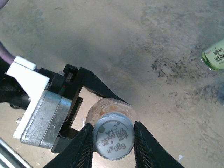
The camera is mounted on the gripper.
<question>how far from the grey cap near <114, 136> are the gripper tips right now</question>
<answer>1.0 cm</answer>
